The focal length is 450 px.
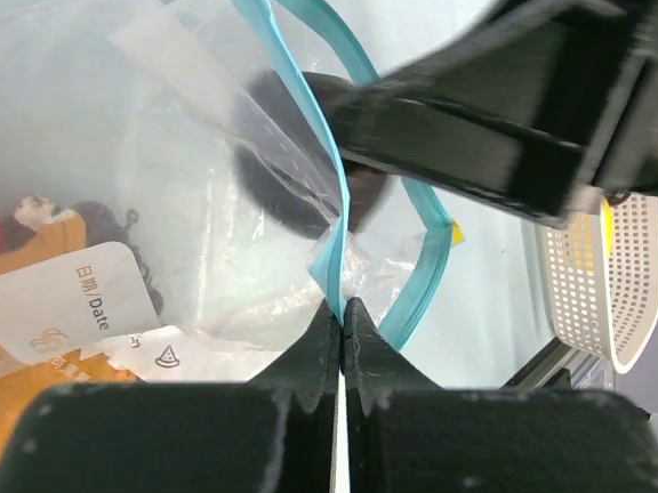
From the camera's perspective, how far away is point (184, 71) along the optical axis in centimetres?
29.7

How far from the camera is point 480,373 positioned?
1.635ft

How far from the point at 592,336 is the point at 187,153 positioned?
532mm

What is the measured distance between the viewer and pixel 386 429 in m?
0.03

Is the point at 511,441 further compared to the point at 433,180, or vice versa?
the point at 433,180

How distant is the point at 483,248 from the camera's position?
48.8 centimetres

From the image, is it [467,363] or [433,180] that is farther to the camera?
[467,363]

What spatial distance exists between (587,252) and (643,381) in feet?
1.38

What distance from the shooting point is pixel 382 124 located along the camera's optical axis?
0.465ft

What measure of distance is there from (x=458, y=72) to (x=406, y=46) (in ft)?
0.92

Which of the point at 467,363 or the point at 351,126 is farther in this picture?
the point at 467,363

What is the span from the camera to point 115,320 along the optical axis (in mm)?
267

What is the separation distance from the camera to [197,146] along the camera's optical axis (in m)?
0.30

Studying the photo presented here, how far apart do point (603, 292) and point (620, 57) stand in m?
0.47

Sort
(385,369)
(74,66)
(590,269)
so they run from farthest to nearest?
(590,269) → (74,66) → (385,369)

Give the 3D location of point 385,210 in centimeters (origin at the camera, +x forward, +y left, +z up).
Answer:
(38.9, -5.0, 3.1)

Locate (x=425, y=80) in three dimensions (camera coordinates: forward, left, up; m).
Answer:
(0.138, -0.030, 0.052)

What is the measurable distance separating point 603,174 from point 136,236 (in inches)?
10.00

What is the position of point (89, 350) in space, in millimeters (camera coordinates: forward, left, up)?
(255, 135, -59)

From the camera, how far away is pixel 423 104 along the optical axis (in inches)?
5.51

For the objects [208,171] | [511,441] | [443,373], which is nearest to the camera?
[511,441]

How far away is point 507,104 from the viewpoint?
0.451 ft

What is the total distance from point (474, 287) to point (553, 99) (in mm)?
366
